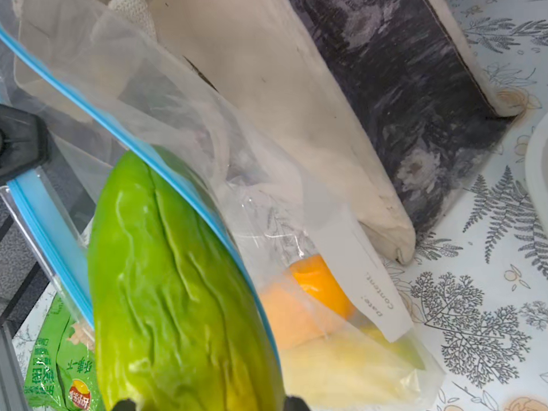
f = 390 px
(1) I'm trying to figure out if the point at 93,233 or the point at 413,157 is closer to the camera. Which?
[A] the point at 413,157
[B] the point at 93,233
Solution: [B]
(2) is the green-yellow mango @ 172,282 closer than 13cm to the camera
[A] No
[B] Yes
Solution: [B]
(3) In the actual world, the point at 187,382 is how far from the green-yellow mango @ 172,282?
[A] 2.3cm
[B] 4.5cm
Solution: [A]
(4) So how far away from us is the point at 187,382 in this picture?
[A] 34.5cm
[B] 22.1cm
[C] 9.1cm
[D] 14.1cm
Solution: [C]
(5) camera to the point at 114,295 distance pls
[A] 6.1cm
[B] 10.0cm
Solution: [B]
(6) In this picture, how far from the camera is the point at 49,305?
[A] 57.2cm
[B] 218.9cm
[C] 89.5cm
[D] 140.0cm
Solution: [A]
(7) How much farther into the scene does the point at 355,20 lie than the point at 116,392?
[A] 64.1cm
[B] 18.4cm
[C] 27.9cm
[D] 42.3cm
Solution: [B]
